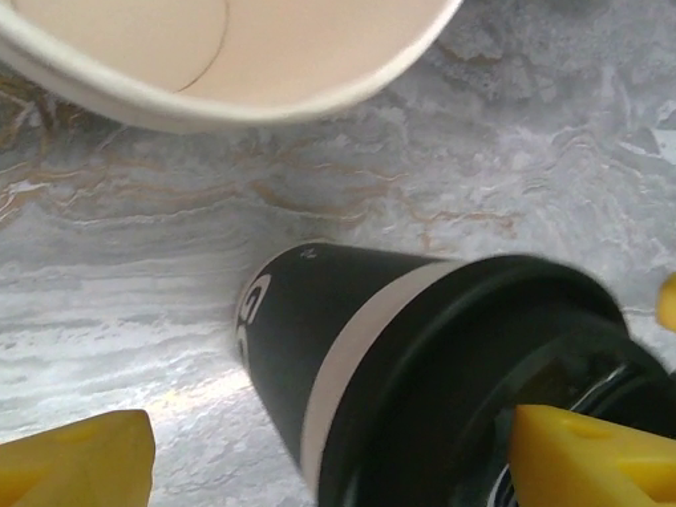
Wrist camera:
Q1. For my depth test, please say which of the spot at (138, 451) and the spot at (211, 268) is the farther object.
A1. the spot at (211, 268)

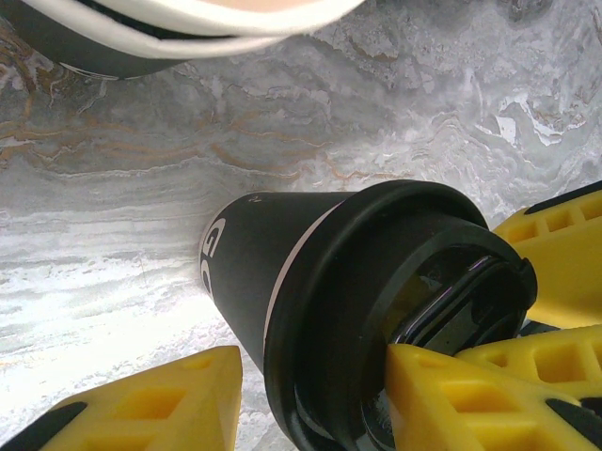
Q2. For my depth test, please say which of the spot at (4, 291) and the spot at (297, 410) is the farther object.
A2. the spot at (4, 291)

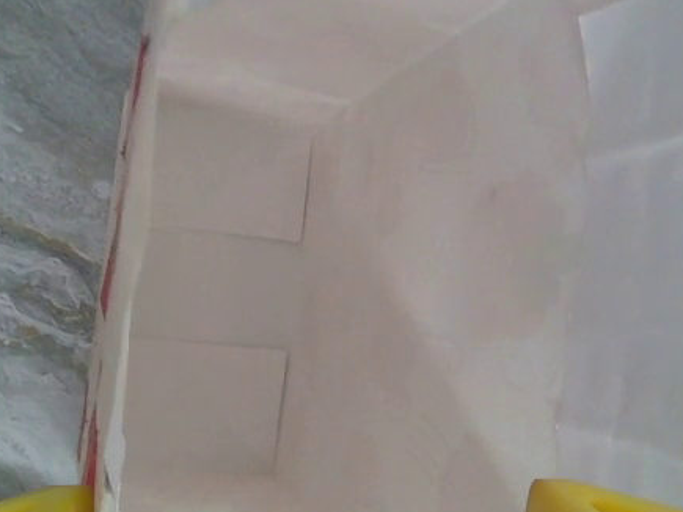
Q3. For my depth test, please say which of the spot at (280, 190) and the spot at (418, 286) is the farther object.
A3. the spot at (280, 190)

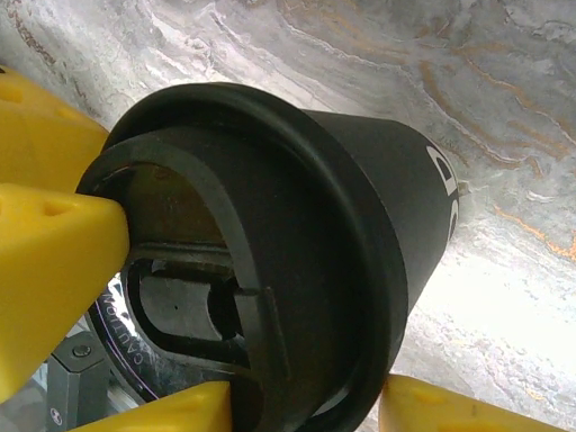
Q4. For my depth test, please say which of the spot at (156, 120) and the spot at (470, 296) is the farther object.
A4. the spot at (470, 296)

